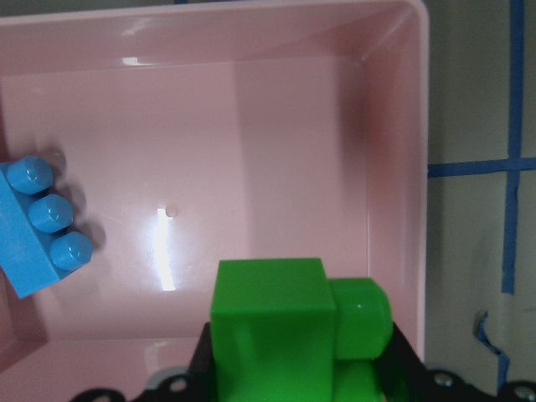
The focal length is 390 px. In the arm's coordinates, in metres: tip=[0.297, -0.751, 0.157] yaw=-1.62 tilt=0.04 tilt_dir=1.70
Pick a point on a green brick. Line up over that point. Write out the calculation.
Green brick: pixel (277, 322)
Spot straight below the gripper: (298, 341)
Offset right in the picture ~ -0.007 m
Offset up in the picture ~ 0.026 m
Picture right, in the arm's axes = (cos(yaw), sin(yaw)) = (cos(-1.62), sin(-1.62)) = (-0.049, -0.999)
Picture up, in the arm's axes = (-sin(yaw), cos(yaw)) = (0.999, -0.049)
Move = offset right * picture right + offset up * picture up = -0.007 * (-0.049, -0.999) + 0.026 * (0.999, -0.049) = (0.026, 0.006) m
Target = tip + move = (0.297, -0.751) + (0.026, 0.006) = (0.323, -0.745) m
Length of the move = sqrt(0.026**2 + 0.006**2) = 0.027 m
Lined up to begin with (within 0.02 m)? 0.027 >= 0.02, so no
